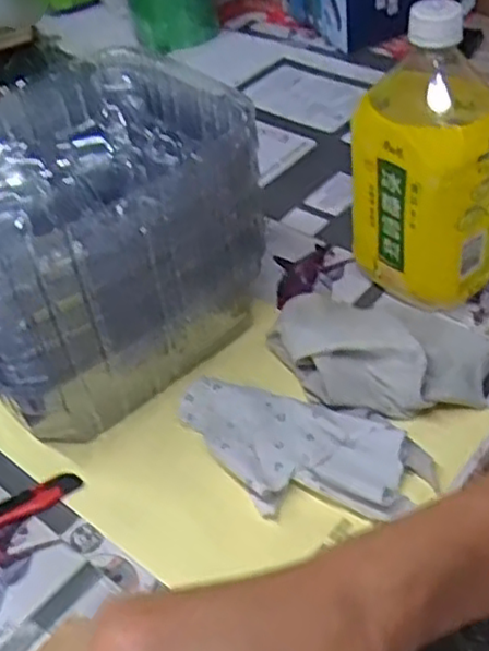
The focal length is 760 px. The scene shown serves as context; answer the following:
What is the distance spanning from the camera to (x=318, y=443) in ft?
1.507

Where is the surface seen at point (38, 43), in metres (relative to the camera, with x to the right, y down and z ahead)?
(-0.256, -0.353, 0.955)

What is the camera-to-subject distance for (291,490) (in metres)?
0.450

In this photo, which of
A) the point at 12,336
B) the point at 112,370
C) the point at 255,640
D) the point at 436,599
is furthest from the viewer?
the point at 112,370

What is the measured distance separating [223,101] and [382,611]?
1.123 feet

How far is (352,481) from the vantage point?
0.439 m

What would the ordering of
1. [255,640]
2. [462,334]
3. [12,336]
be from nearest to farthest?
[255,640] < [12,336] < [462,334]

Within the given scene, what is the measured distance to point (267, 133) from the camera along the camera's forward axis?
75.2cm

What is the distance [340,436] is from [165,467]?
0.109 metres

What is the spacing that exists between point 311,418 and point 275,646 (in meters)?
0.247

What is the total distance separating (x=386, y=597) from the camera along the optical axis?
24.5 cm

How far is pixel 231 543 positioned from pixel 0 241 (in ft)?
0.702

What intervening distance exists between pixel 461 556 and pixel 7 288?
0.270 m

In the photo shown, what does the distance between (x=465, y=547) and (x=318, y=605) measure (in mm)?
58

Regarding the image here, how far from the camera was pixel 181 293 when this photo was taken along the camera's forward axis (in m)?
0.481

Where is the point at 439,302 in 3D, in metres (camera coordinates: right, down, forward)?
(0.140, -0.016, 0.545)

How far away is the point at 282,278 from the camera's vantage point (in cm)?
60.1

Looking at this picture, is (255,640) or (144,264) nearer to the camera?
(255,640)

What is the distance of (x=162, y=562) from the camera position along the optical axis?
431 mm

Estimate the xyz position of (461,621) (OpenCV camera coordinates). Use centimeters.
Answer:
(7.6, 10.4, 26.8)

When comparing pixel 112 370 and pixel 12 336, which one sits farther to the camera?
pixel 112 370

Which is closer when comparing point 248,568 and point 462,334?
point 248,568

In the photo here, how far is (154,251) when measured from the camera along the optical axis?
0.447 m
